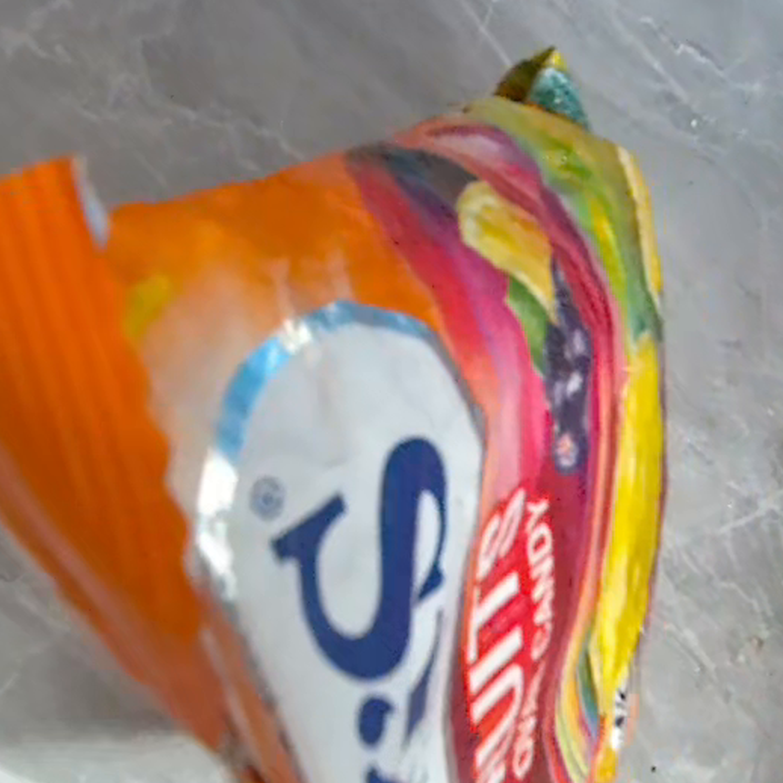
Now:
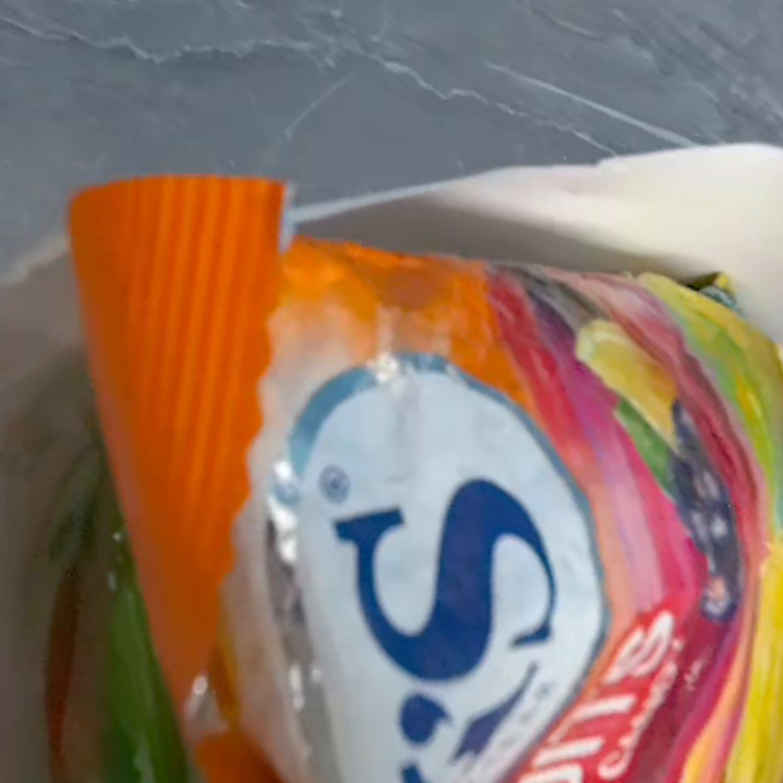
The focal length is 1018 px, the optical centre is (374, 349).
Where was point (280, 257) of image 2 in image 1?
moved
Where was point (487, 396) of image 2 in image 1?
moved
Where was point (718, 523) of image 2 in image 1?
moved
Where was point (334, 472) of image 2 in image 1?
moved
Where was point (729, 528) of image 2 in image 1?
moved
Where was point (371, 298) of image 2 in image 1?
moved
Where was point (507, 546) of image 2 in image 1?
moved
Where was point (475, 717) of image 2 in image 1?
moved
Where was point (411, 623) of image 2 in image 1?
moved
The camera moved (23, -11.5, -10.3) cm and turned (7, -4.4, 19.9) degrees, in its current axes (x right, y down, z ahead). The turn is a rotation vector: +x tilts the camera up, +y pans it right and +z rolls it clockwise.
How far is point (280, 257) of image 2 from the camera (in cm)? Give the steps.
Same point in image 1: it moved, so can't triangulate
Depth by eye ≈ 9.3 cm
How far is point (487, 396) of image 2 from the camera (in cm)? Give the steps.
Same point in image 1: it moved, so can't triangulate
Depth by eye ≈ 10.2 cm
